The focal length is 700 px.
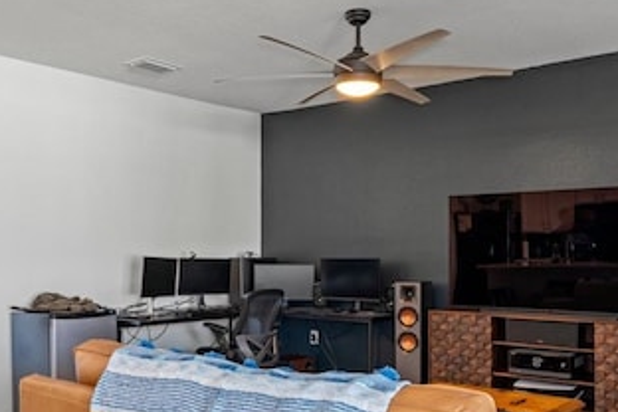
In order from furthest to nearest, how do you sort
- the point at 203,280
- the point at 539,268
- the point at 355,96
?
the point at 203,280 > the point at 539,268 > the point at 355,96

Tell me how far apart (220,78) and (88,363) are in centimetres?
344

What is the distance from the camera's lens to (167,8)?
13.9 ft

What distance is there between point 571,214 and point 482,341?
115 cm

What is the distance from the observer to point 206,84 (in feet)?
20.0

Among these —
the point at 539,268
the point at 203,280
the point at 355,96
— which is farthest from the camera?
the point at 203,280

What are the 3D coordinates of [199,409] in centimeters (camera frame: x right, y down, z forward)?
(-37, 68, 230)

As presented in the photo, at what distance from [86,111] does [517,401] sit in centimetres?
394

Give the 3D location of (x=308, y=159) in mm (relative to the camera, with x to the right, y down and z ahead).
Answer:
(-19, -453, 7115)

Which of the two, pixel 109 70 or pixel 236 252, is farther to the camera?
pixel 236 252

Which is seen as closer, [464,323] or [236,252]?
[464,323]

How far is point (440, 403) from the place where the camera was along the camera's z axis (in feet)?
6.21

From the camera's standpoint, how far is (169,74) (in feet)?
18.9

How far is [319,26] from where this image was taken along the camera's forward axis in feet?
15.0

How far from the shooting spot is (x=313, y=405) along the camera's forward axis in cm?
204

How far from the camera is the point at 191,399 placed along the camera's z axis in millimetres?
2351

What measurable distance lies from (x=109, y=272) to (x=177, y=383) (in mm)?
3607

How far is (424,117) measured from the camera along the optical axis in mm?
6363

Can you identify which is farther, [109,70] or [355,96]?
[109,70]

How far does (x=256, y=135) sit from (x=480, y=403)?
5.82 meters

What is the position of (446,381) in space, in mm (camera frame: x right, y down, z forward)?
(1082, 1388, 5521)

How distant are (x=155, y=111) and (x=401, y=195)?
233 cm

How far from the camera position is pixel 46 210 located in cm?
539
